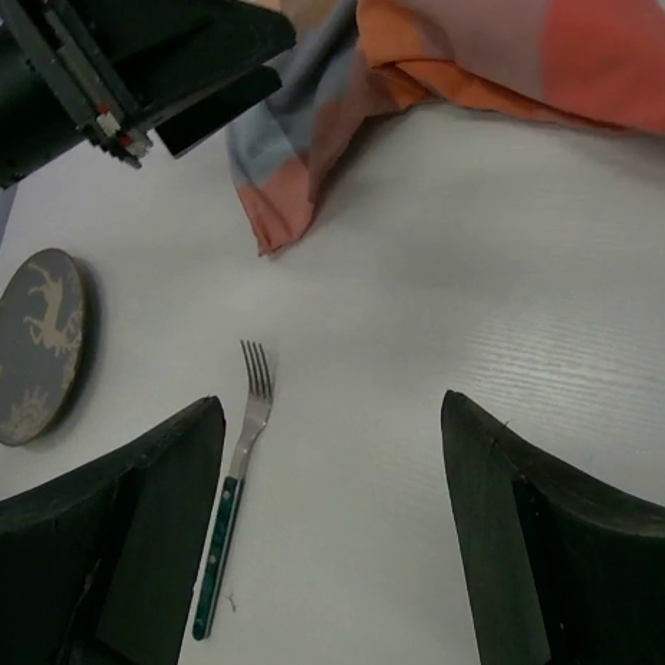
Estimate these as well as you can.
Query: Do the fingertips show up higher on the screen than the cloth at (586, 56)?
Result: no
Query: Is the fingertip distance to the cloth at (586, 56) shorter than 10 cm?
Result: no
